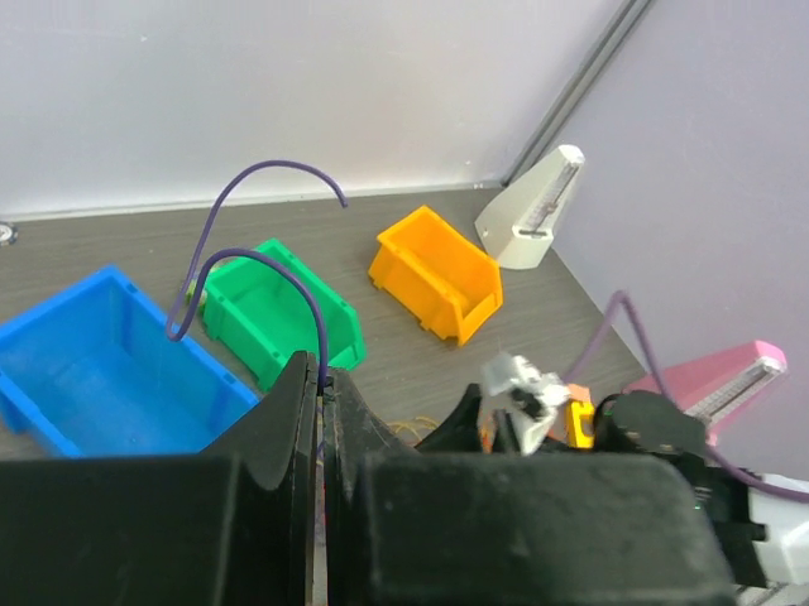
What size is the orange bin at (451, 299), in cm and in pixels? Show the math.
Actual size ≈ 18.6 cm
Edge pixels: (386, 230), (486, 319)
Apparent size = sqrt((486 - 386)^2 + (319 - 230)^2) = 134 px
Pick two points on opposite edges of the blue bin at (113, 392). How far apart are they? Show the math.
Actual size ≈ 15.5 cm
Edge pixels: (44, 447), (165, 315)
Apparent size = sqrt((165 - 44)^2 + (447 - 315)^2) = 179 px
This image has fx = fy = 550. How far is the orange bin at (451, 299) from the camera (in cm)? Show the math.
Distance = focal length * actual size / apparent size = 550 * 18.6 / 134 = 76.3 cm
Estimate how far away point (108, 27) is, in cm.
56.8
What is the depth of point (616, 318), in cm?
89.7
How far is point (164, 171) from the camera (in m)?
0.738
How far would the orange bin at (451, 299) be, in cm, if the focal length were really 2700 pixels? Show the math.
Distance = focal length * actual size / apparent size = 2700 * 18.6 / 134 = 374.8 cm
